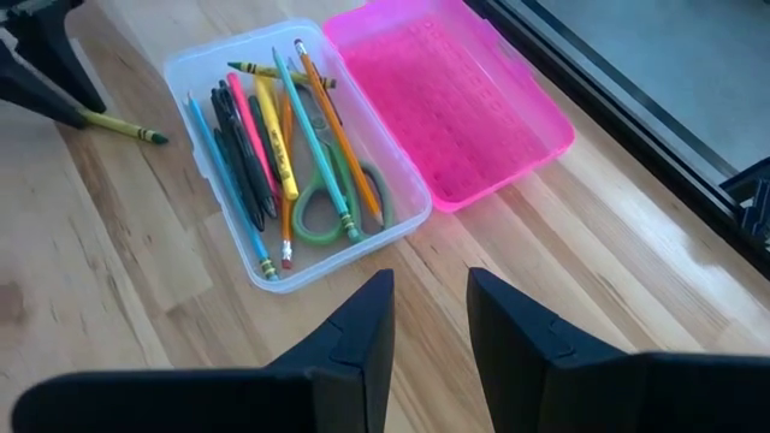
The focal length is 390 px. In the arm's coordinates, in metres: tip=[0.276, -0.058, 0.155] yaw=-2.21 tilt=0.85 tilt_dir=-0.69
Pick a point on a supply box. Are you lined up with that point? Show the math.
Supply box: at (403, 217)
Where the gripper would land if it went straight down: (389, 365)
Offset right in the image ≈ 0.010 m
Offset up in the image ≈ 0.109 m
Image right, in the arm's axes = (cos(yaw), sin(yaw)) = (cos(-2.21), sin(-2.21)) = (-0.597, -0.803)
Image up, in the arm's axes = (-sin(yaw), cos(yaw)) = (0.803, -0.597)
Move = offset right · image right + offset up · image up = 0.010 · (-0.597, -0.803) + 0.109 · (0.803, -0.597) = (0.082, -0.073) m
Goal = tip + move = (0.276, -0.058) + (0.082, -0.073) = (0.358, -0.131) m
Length of the move = √(0.082² + (-0.073)²) = 0.110 m
Lined up (within 0.02 m)? 0.110 ≥ 0.02, so no
